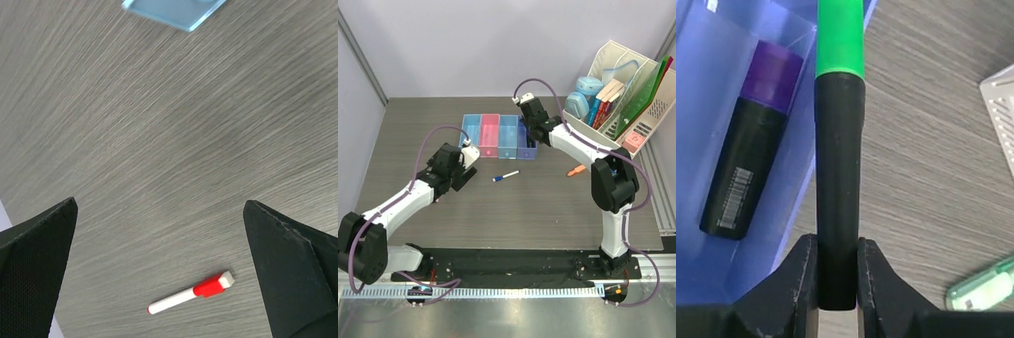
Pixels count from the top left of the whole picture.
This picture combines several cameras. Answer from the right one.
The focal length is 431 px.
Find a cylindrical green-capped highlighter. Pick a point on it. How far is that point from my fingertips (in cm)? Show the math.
Where the fingertips would meet: at (839, 247), depth ≈ 14.9 cm
Cylindrical green-capped highlighter: at (837, 152), depth ≈ 13.2 cm
Ahead = object depth - fingertip depth = 13.2 - 14.9 = -1.7 cm
Right of the fingertips ≈ 0.0 cm
Down from the fingertips ≈ -3.1 cm
Distance = √(ahead² + right² + down²) = √((-1.7)² + 0.0² + (-3.1)²) = 3.5 cm
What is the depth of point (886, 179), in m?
0.275
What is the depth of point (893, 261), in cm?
28.3
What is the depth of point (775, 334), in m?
0.066
